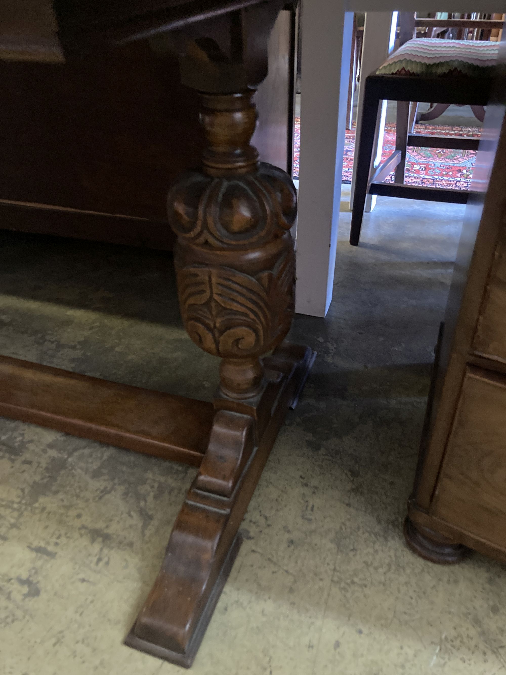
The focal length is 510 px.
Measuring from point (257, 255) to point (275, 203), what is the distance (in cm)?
7

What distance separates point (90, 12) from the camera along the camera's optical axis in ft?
1.09

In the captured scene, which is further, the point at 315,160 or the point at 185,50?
the point at 315,160

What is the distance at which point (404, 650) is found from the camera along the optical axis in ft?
2.20

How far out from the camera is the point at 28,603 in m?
0.73

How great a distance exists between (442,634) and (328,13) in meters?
1.04

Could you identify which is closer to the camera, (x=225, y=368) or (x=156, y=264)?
(x=225, y=368)

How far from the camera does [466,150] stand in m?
2.39

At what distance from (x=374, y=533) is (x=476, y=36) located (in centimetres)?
472

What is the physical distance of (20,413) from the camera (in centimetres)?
96

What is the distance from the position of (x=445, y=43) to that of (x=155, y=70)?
36.2 inches

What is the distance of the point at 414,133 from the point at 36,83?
1886 mm

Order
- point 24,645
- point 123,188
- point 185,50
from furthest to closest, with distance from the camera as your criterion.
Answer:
point 123,188 → point 24,645 → point 185,50

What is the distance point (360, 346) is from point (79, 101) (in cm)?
90

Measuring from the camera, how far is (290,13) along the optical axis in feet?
3.73

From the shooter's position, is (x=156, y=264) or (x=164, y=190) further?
(x=156, y=264)

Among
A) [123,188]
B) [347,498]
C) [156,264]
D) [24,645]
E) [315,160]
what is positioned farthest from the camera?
[156,264]

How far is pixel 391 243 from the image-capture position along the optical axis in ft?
5.70

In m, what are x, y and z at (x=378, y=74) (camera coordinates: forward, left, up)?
(1.38, -0.34, 0.71)

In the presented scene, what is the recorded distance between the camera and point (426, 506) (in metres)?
0.72

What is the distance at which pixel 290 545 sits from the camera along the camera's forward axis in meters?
0.80

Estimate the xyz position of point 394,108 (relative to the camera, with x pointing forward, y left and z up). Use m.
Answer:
(4.04, -1.12, 1.81)

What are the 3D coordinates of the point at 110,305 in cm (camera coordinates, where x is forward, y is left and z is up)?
(142, 39, 9)
